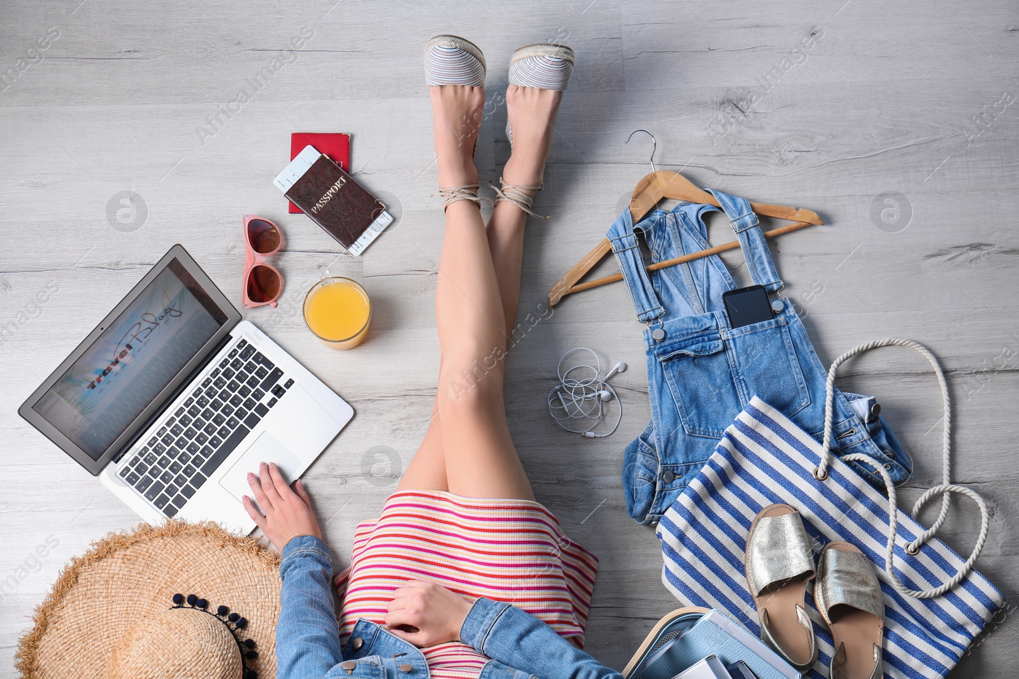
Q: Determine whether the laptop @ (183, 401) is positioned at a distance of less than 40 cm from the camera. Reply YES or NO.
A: NO
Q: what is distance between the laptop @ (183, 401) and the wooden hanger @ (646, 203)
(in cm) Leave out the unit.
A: 74.7
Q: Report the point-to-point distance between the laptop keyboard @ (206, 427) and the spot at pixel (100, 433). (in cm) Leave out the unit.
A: 13.1
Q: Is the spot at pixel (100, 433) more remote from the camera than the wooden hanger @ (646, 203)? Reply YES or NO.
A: NO
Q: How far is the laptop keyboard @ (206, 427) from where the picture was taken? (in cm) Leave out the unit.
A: 101.5
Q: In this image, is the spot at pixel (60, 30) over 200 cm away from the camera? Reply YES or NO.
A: NO
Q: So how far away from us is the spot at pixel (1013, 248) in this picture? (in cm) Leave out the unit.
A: 112.2
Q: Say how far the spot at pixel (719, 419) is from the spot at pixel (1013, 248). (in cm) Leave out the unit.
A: 56.0
